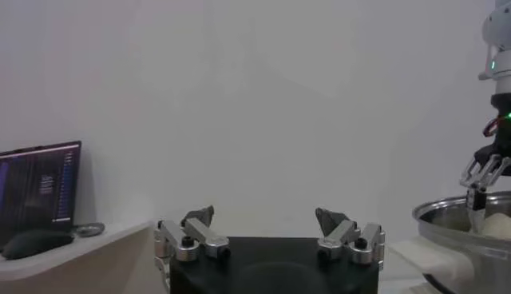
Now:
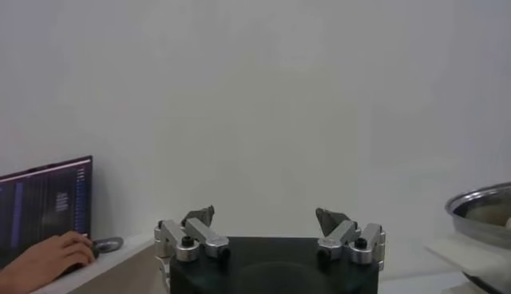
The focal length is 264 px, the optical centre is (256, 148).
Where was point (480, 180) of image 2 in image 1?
[455, 192]
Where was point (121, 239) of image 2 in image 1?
[103, 225]
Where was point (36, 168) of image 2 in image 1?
[23, 150]
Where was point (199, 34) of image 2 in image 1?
[196, 30]
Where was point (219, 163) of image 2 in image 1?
[206, 157]
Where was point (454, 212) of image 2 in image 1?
[421, 217]
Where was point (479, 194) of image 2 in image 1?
[446, 203]
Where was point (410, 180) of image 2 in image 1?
[390, 188]
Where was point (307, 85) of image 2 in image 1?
[298, 88]
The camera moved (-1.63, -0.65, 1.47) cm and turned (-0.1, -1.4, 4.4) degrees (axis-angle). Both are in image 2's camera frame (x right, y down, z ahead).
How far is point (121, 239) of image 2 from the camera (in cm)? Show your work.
Match in image 1: (103, 225)
Lens distortion: small
Corrected for the turn = (103, 225) rotated by (0.1, 1.4, -4.4) degrees = (118, 235)
Parallax in y = 235 - 239 = -4 px, too small to triangulate
Depth by eye ≈ 59.0 cm
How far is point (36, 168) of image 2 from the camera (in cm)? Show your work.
Match in image 1: (23, 150)
Lens distortion: small
Corrected for the turn = (23, 150) rotated by (0.1, 1.4, -4.4) degrees = (35, 167)
Parallax in x = 35 - 36 = -1 px, too small to triangulate
Depth by eye ≈ 77.0 cm
